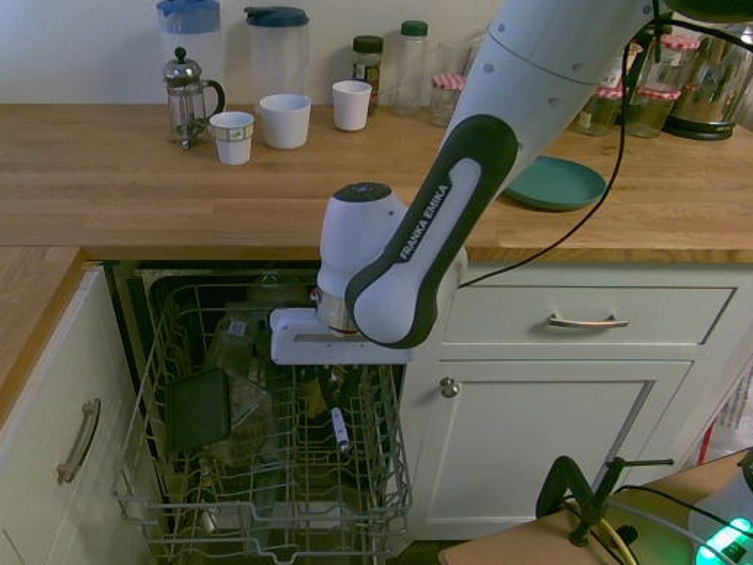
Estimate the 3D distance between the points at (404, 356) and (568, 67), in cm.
42.2
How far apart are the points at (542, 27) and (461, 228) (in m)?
0.176
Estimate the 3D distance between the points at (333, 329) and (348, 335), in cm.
2.1
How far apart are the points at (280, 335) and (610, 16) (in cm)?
49.1
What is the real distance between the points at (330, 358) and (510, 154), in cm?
38.2
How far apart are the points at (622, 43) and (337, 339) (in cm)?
45.4
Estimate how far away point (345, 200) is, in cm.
66.5
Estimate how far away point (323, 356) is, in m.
0.798
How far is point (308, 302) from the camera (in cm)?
76.7
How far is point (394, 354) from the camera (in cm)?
80.0
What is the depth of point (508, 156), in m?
0.508
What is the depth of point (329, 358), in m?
0.799
